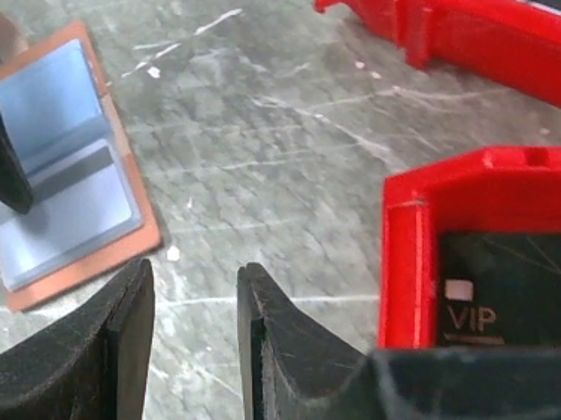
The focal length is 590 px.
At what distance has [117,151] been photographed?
0.334 metres

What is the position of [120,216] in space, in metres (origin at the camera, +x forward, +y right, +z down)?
(0.323, -0.090, 0.004)

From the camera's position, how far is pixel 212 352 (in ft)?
1.015

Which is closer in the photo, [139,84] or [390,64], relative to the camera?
[390,64]

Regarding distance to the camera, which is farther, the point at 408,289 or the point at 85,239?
the point at 85,239

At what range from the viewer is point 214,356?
1.012 feet

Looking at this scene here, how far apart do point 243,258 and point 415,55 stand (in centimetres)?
13.5

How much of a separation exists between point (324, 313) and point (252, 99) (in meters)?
0.125

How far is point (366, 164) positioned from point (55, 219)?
0.179 m

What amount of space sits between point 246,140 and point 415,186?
10.8 centimetres

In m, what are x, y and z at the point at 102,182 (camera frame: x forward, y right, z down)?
(0.330, -0.103, -0.016)

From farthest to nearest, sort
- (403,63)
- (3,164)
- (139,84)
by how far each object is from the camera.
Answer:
1. (139,84)
2. (403,63)
3. (3,164)

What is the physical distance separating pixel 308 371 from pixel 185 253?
0.253 meters

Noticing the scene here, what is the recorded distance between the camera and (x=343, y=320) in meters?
0.299

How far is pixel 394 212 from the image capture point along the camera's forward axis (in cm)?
26.7

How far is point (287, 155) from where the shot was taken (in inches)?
12.68

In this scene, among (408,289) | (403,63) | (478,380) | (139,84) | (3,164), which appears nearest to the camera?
(478,380)

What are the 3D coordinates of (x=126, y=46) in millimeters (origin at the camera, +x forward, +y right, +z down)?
(357, -97, -102)

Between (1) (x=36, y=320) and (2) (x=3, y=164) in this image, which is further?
(1) (x=36, y=320)

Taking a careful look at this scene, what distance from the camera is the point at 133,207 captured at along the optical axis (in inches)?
12.71

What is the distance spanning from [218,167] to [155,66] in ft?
0.257

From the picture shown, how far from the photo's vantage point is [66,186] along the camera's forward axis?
0.334 meters

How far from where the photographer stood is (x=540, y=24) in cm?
22.7
